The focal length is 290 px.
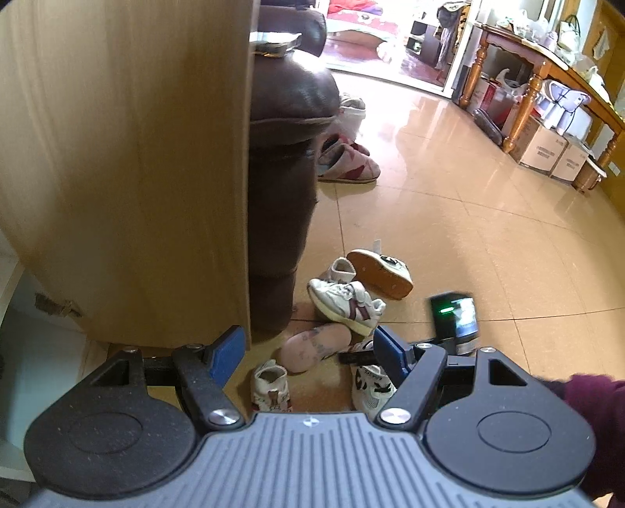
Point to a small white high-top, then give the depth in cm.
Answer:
(272, 385), 44.7 cm

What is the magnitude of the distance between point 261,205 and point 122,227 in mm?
130

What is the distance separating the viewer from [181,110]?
15.0 cm

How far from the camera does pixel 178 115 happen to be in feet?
0.498

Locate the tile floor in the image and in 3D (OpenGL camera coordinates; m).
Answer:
(449, 219), at (0.457, 0.131, -0.864)

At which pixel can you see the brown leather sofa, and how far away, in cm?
(285, 164), 24.7 cm

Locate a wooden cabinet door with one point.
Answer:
(129, 168)

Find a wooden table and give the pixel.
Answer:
[539,59]

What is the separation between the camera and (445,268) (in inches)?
28.60

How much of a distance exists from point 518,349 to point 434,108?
1.655m

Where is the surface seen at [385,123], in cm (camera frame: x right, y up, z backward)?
(36.9, 65.5, -126.3)

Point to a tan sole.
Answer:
(381,274)

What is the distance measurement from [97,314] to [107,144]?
0.280 metres

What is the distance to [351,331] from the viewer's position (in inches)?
21.76

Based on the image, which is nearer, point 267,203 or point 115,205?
point 115,205

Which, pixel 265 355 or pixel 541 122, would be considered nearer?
pixel 265 355

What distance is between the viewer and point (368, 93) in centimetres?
153.2

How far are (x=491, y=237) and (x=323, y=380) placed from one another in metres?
0.743

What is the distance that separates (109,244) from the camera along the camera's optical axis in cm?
23.1

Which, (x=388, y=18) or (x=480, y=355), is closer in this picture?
(x=480, y=355)

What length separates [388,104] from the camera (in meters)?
1.469

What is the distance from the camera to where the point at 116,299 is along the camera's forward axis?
0.302 metres

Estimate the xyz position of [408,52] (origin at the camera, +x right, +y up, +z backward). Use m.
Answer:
(1.319, 2.738, -2.983)
